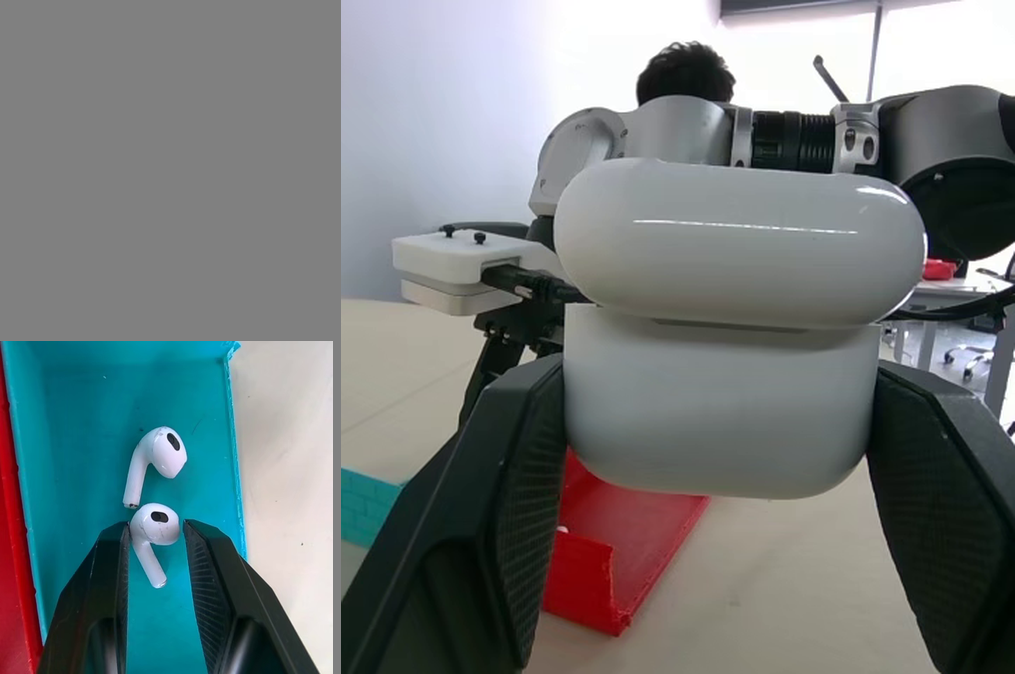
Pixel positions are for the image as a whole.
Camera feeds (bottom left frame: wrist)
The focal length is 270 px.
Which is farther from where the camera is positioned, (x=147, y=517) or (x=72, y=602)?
(x=147, y=517)

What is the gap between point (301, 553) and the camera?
14.0 centimetres

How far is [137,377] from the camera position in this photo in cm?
11.5

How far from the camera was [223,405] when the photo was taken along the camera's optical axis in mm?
123

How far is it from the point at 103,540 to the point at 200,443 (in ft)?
0.223

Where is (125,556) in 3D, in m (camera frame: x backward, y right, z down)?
(-0.078, -0.012, 0.014)

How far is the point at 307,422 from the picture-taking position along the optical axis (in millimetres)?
135

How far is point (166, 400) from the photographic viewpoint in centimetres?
11.7

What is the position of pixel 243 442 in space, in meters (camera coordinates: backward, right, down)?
(-0.127, 0.034, -0.029)

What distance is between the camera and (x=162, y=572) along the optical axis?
0.107 meters

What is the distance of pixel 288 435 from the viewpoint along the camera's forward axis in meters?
0.133

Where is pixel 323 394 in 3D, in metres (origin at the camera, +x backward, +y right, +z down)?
(-0.136, 0.074, -0.054)

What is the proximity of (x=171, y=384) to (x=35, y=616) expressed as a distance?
0.335ft

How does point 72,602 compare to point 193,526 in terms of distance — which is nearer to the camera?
point 72,602

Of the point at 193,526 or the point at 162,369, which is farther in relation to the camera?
the point at 162,369

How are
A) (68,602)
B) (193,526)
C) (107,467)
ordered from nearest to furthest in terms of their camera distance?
(68,602), (193,526), (107,467)

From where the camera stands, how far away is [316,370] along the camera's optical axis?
134mm

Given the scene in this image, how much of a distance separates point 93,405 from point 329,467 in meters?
0.116

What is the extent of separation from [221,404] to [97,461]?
2.36 inches

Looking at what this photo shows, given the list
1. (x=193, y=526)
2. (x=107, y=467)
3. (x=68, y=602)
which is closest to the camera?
(x=68, y=602)

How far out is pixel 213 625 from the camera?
0.070 metres

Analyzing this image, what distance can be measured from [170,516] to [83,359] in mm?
70

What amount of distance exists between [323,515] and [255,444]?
5.1 cm
